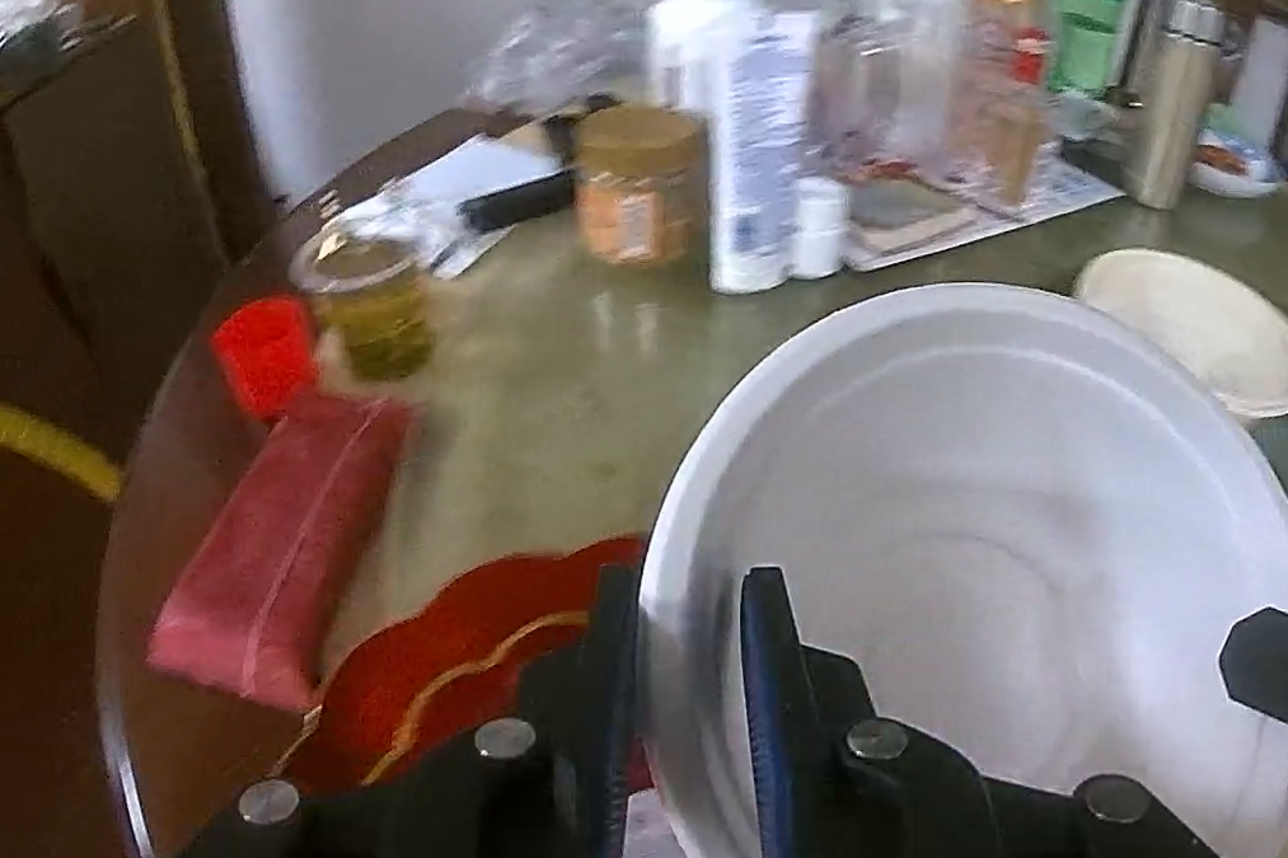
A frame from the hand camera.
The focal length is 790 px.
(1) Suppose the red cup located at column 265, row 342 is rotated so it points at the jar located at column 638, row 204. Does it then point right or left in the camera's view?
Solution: Right.
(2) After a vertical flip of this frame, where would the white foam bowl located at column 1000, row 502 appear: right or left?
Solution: Right.
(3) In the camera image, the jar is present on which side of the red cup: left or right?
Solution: Right.
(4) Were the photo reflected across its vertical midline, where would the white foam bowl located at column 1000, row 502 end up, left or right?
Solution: Left.
